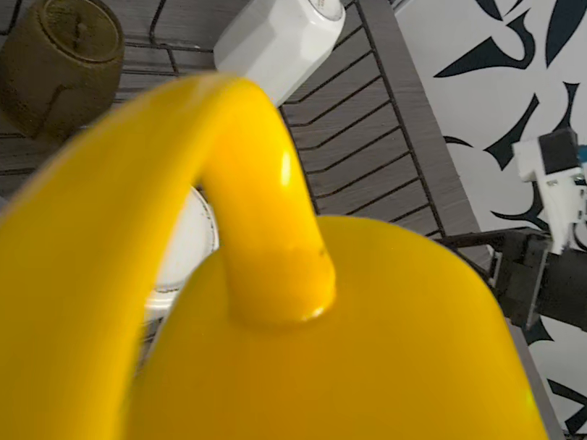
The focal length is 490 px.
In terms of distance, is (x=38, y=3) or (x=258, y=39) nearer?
(x=38, y=3)

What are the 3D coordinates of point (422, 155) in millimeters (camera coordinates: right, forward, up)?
(187, 684, 86)

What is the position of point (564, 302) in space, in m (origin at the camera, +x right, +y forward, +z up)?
(0.211, 0.360, -0.060)

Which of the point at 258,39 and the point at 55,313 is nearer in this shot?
the point at 55,313

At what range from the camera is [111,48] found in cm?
31.3

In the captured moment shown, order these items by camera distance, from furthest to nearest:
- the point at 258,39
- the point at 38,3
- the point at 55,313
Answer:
the point at 258,39
the point at 38,3
the point at 55,313

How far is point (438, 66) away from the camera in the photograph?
0.80 metres

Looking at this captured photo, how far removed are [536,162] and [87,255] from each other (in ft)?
1.31

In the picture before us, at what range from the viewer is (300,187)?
70 millimetres

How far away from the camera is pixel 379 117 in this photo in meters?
0.65

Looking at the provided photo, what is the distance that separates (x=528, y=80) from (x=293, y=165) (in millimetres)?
743

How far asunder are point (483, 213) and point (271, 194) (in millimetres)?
783

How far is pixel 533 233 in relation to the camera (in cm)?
36.8

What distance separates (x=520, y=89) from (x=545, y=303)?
44.2 centimetres

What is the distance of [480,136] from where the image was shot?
765 millimetres

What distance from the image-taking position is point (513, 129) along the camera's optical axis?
72.5 cm

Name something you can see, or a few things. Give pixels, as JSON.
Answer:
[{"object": "olive glass", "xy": [58, 66]}]

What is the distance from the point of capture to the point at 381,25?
2.416ft
